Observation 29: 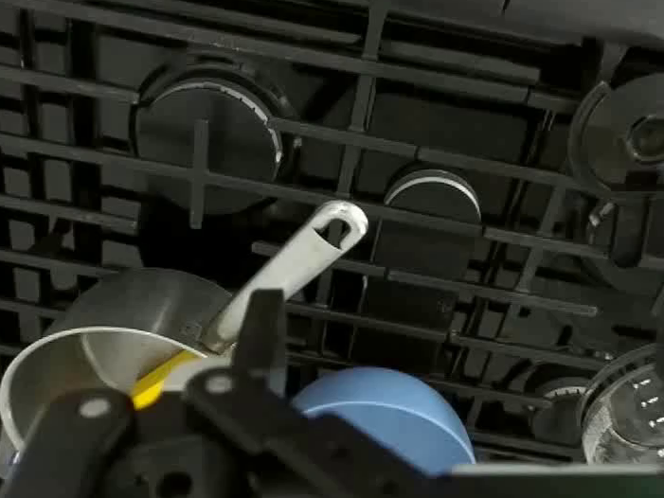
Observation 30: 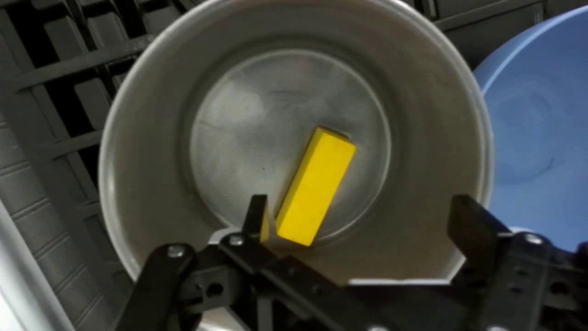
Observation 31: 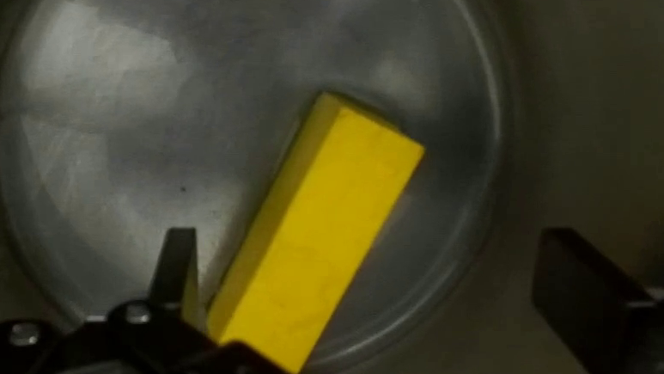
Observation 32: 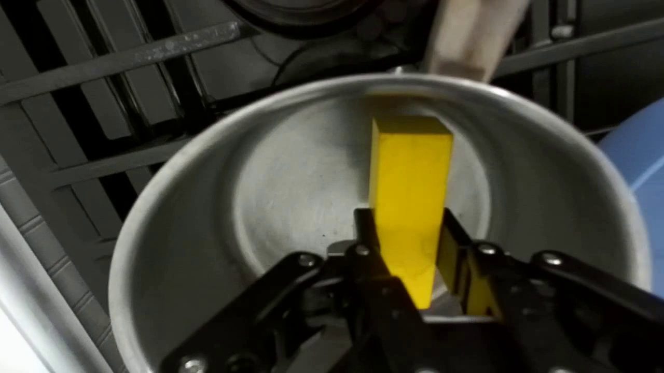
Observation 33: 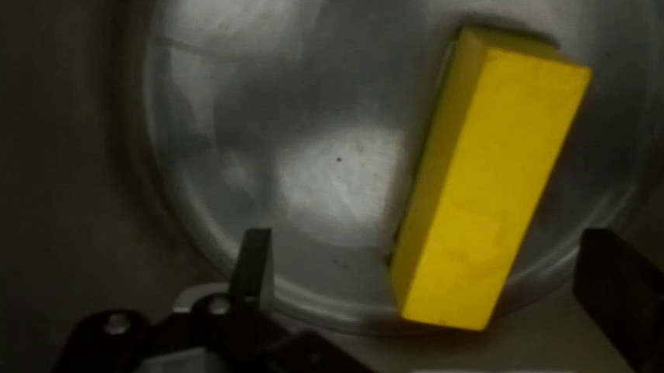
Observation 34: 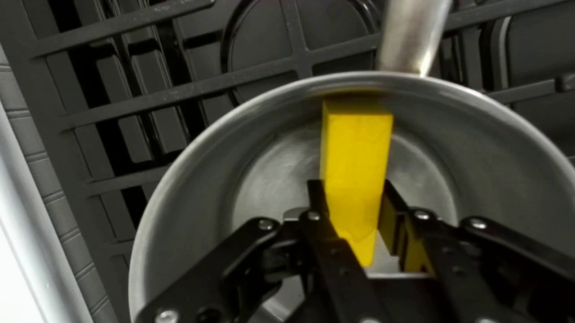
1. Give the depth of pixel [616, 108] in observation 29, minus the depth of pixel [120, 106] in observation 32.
18.3 centimeters
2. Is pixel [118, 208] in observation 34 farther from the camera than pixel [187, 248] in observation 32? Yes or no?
yes
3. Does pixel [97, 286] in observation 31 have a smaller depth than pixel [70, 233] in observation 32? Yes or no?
yes
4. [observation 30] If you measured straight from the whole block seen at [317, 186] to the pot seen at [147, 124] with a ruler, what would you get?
11.4 centimeters
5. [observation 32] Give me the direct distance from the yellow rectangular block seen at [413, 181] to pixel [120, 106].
18.4 centimeters
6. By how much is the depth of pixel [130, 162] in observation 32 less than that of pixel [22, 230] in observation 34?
7.6 centimeters
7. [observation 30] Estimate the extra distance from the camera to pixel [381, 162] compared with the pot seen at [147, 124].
8.1 centimeters
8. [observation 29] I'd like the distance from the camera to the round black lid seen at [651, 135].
42.9 centimeters
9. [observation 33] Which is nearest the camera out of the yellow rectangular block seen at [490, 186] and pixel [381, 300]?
the yellow rectangular block seen at [490, 186]
